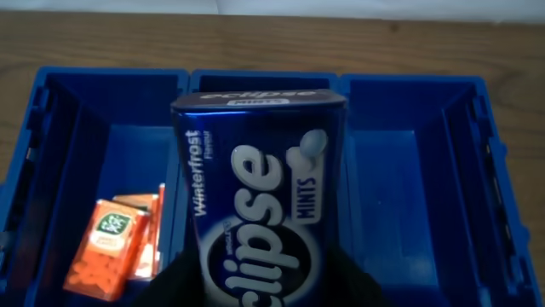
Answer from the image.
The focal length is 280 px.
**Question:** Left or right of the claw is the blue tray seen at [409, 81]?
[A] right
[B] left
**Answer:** [A]

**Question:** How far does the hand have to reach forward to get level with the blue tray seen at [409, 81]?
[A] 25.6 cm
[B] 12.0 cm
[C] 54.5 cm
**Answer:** [B]

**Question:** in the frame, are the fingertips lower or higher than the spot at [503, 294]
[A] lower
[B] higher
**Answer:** [B]

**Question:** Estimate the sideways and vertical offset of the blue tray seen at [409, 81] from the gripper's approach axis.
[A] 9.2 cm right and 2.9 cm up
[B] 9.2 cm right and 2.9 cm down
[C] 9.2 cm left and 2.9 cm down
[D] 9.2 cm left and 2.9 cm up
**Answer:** [A]

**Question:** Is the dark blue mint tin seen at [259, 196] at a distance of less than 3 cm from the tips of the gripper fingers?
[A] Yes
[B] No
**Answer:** [B]

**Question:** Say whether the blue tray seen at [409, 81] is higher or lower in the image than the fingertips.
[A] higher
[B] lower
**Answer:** [A]

